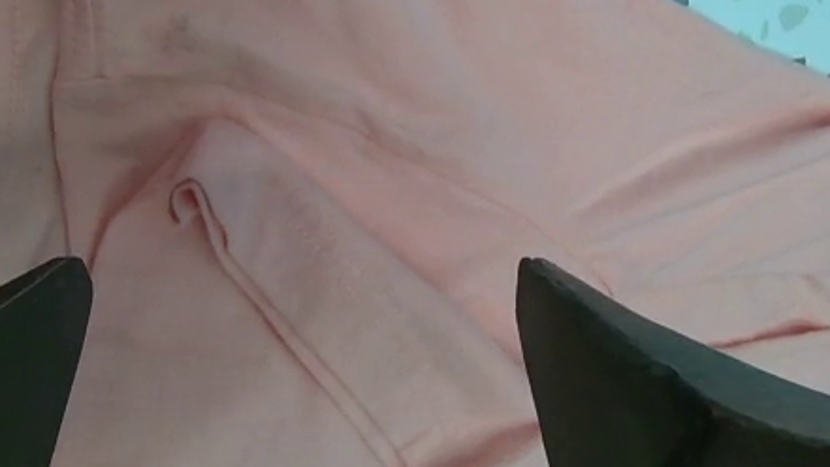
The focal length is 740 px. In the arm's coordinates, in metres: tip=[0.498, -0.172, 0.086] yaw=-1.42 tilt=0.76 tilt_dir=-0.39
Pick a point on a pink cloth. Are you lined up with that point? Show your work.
Pink cloth: pixel (217, 55)
Where the gripper would land if lowered vertically: (202, 192)
Offset right in the picture ≈ 0.007 m
Offset up in the picture ≈ 0.037 m
Picture right, in the arm's axes = (cos(yaw), sin(yaw)) = (cos(-1.42), sin(-1.42)) = (0.150, -0.989)
Picture up, in the arm's axes = (-sin(yaw), cos(yaw)) = (0.989, 0.150)
Move = offset right * picture right + offset up * picture up = 0.007 * (0.150, -0.989) + 0.037 * (0.989, 0.150) = (0.038, -0.001) m
Goal = tip + move = (0.498, -0.172) + (0.038, -0.001) = (0.536, -0.173) m
Length of the move = sqrt(0.038^2 + (-0.001)^2) = 0.038 m
Lined up (within 0.02 m)? 0.038 >= 0.02, so no
